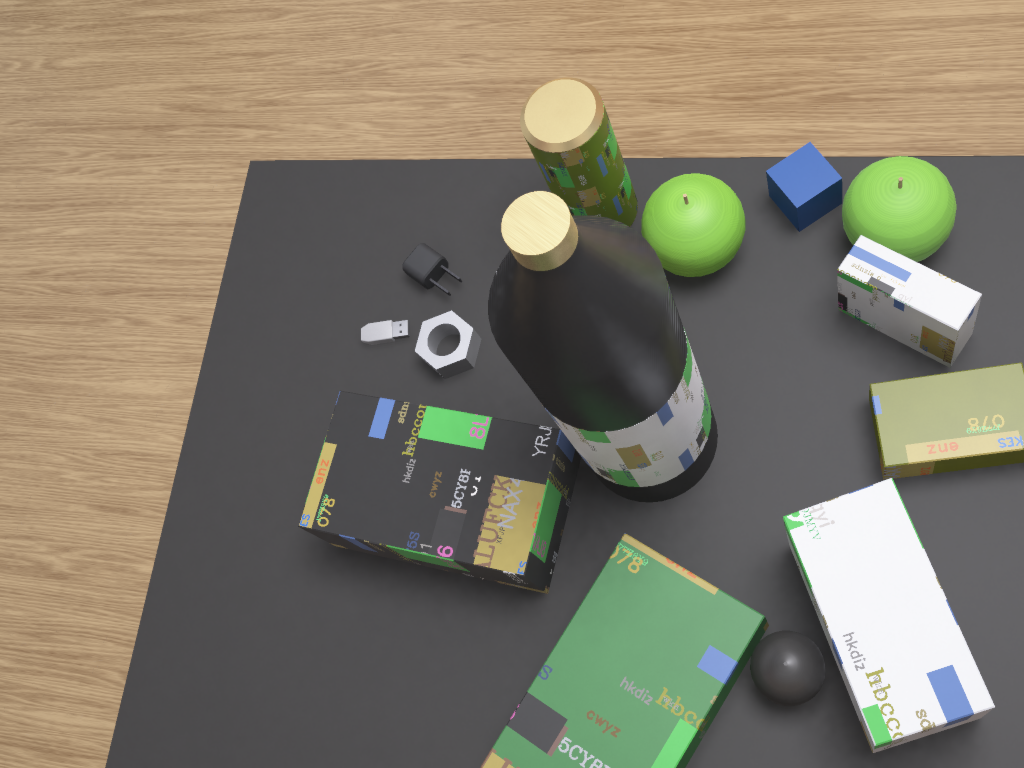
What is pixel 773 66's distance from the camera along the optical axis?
162.1cm

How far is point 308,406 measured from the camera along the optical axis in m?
0.854

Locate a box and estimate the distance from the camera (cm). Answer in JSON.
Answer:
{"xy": [886, 617], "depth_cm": 62.7}

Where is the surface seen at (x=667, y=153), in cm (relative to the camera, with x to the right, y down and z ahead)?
(21.4, -31.7, 161.9)

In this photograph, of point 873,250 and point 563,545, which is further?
point 563,545

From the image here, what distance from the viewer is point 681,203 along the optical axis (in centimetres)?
75.8

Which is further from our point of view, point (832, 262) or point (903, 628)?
point (832, 262)

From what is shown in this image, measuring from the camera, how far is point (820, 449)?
74.5cm

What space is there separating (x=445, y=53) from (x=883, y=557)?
1320mm

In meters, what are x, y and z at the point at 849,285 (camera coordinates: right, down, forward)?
(0.208, -0.061, 0.725)

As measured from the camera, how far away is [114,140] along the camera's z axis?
189.5 centimetres

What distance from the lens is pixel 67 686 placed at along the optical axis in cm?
159.0

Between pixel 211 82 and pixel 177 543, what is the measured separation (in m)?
1.220

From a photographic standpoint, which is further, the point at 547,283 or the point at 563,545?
the point at 563,545

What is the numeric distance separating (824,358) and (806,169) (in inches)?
4.93

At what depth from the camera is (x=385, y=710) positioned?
76.3cm

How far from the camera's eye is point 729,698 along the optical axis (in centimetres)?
70.9

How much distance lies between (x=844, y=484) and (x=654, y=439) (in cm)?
15.7
